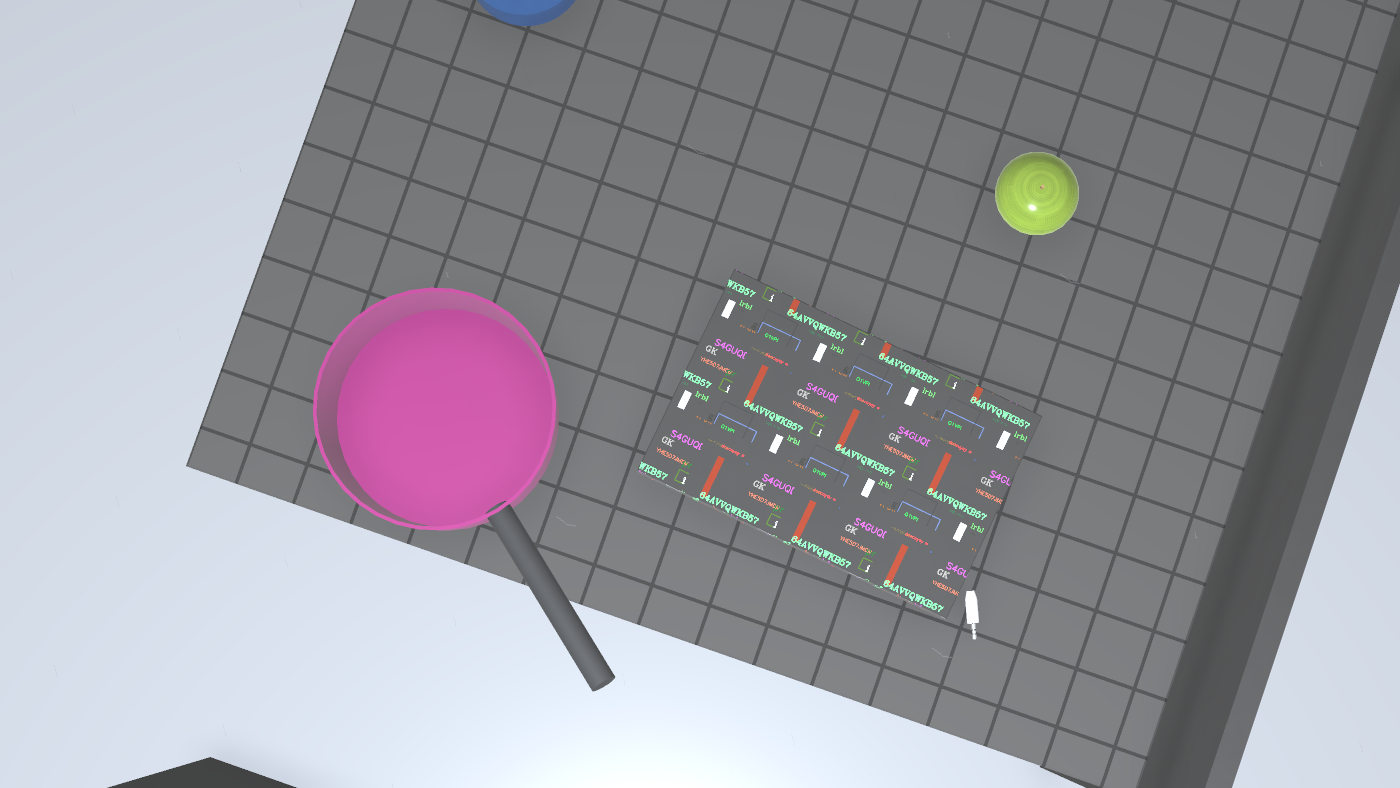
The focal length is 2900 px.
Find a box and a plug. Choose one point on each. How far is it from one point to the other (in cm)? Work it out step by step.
Box: pixel (839, 444), depth ≈ 244.5 cm
Plug: pixel (972, 611), depth ≈ 247.6 cm
Difference across the image ≈ 18.4 cm
Depth difference = 247.6 - 244.5 = 3.1 cm
Distance = √(difference across the image² + depth difference²) = √(18.4² + 3.1²) = 18.7 cm
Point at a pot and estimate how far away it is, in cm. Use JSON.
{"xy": [448, 429], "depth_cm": 249.4}
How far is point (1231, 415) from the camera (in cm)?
250.0
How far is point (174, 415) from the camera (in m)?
3.319
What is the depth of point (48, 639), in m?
3.300
